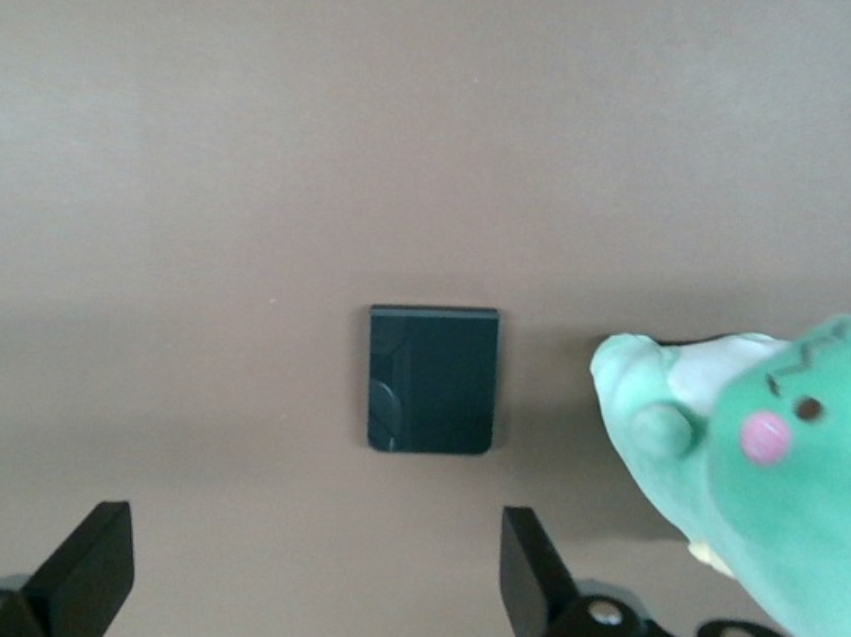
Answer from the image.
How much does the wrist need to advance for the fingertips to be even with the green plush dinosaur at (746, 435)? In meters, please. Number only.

0.058

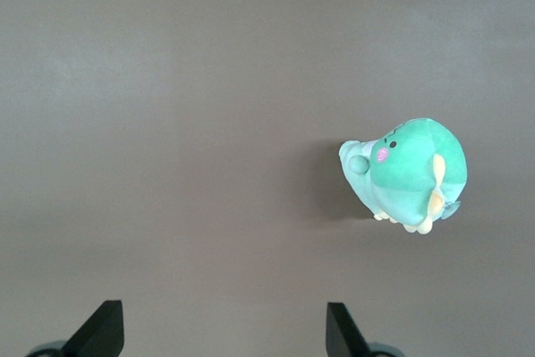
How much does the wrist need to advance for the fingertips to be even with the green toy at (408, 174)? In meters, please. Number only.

0.221

